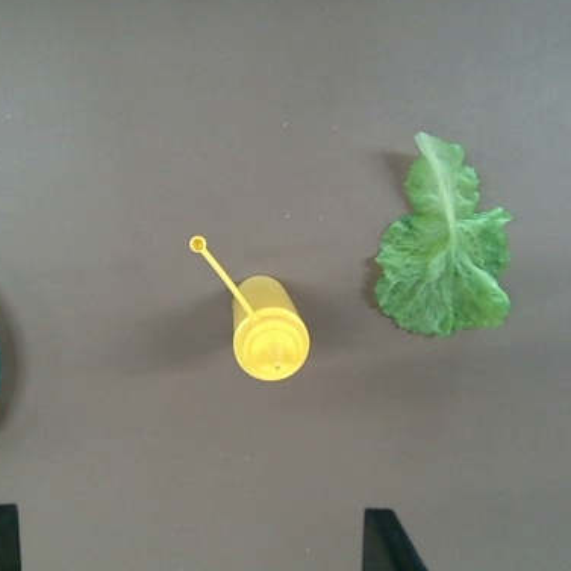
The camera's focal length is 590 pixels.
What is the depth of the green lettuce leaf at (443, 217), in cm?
48.7
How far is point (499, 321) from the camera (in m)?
0.49
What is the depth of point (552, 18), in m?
0.46
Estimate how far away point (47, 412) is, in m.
0.52
